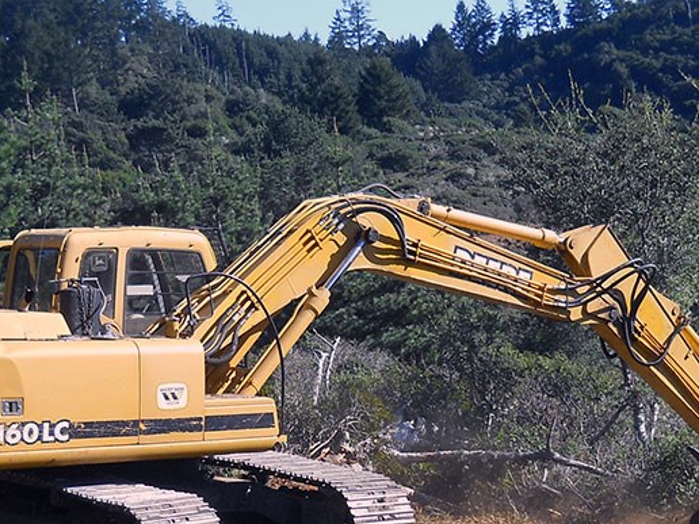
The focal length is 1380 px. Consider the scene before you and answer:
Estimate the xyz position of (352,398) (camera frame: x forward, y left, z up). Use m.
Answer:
(16.38, -0.04, -1.63)

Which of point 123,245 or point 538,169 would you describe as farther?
point 538,169

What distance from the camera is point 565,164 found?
16.7 meters

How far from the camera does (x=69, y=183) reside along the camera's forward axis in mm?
25242

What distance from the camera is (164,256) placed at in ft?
38.3

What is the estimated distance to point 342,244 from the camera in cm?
1152

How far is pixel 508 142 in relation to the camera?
19.9m

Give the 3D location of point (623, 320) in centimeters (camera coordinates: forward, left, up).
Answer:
(1171, -231, -49)

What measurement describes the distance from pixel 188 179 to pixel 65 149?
11.5 ft

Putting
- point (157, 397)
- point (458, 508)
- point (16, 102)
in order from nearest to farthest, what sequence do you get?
point (157, 397)
point (458, 508)
point (16, 102)

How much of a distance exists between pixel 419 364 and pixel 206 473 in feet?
24.4

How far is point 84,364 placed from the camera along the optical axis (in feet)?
33.5

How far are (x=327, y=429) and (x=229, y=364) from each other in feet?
15.4

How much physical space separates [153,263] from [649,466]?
556 centimetres

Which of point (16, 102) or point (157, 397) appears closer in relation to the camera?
point (157, 397)

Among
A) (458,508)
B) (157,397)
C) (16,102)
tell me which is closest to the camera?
(157,397)

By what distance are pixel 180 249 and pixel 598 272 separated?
3552mm

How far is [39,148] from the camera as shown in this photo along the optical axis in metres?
25.7

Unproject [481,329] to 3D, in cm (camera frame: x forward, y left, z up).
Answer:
(1824, -174, -90)

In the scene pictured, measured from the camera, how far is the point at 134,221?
2743 centimetres

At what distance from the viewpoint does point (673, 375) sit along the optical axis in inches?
464

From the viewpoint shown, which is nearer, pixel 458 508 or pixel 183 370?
pixel 183 370

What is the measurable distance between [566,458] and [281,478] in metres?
3.29
